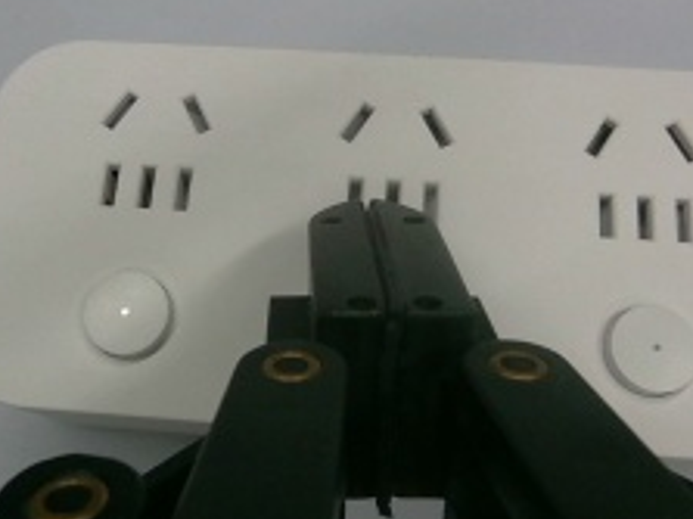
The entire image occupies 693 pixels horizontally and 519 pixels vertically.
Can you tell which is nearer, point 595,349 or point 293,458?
point 293,458

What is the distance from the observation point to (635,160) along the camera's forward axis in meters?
0.119

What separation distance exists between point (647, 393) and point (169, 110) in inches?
3.67

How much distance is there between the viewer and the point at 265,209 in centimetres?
11.5

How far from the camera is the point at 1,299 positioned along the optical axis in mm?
110

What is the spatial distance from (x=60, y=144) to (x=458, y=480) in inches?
3.49

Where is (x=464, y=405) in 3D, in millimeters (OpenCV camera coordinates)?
(13, 16, 76)

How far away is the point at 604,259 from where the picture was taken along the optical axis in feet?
0.371

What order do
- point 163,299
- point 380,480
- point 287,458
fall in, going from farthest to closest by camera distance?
1. point 163,299
2. point 380,480
3. point 287,458

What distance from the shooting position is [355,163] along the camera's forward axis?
4.65 inches

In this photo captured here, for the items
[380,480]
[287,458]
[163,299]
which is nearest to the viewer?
[287,458]

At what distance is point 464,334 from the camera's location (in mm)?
80

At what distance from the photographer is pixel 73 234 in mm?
114

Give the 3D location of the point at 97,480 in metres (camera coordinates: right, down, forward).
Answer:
(-0.023, 0.021, 0.062)

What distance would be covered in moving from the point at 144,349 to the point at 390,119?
0.058 m

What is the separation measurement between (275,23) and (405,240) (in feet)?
0.301

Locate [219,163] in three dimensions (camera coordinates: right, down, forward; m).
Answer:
(-0.022, -0.017, 0.118)

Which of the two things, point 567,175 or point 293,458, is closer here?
point 293,458

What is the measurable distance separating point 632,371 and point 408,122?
55 millimetres

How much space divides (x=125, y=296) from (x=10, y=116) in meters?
0.042

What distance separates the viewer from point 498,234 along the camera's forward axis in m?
0.114

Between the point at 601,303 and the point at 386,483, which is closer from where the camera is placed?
the point at 386,483

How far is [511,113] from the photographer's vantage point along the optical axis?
12.1 centimetres
